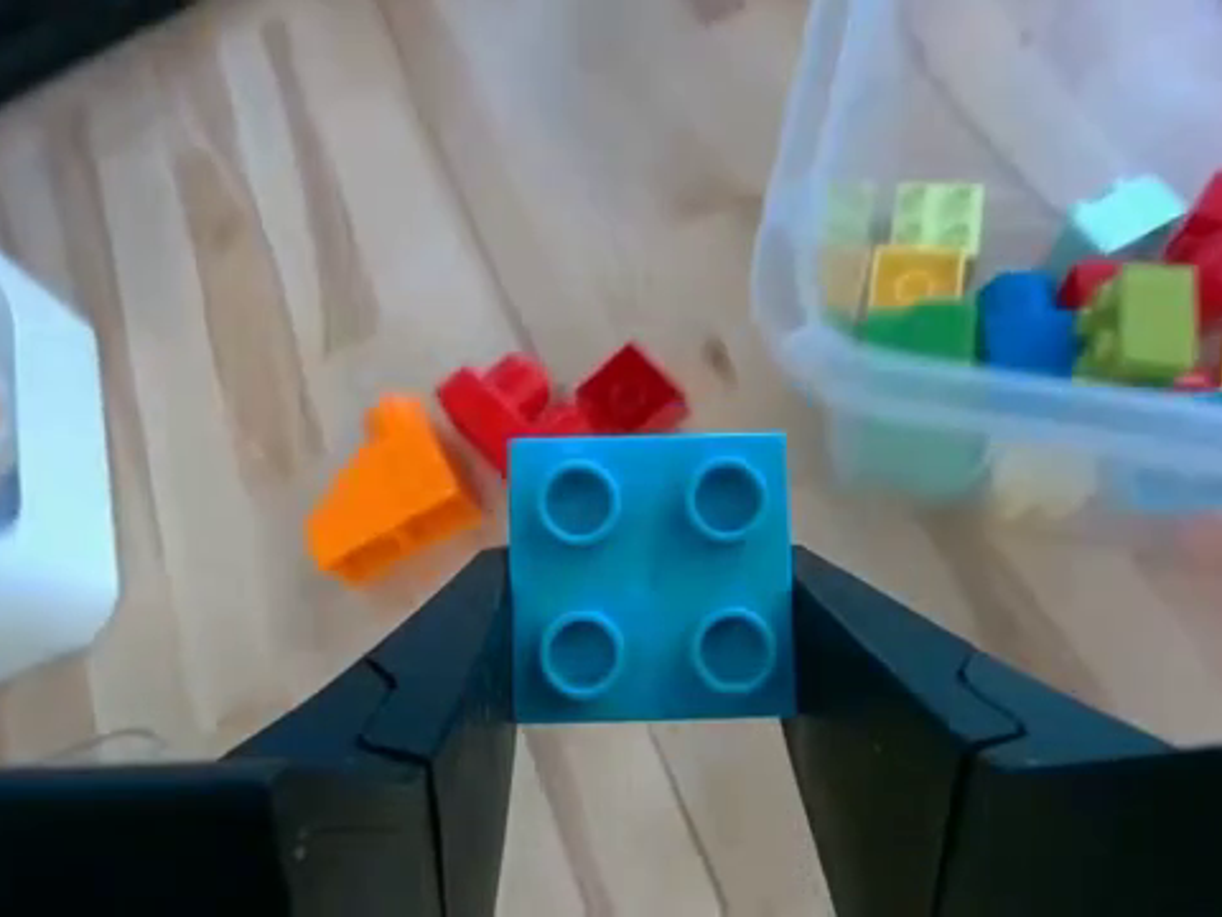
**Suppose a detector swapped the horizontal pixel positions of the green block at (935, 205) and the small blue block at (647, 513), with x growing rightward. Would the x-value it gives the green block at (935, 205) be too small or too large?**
too small

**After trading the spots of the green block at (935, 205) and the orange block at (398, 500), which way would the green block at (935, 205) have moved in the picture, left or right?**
left

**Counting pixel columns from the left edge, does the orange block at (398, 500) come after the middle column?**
no

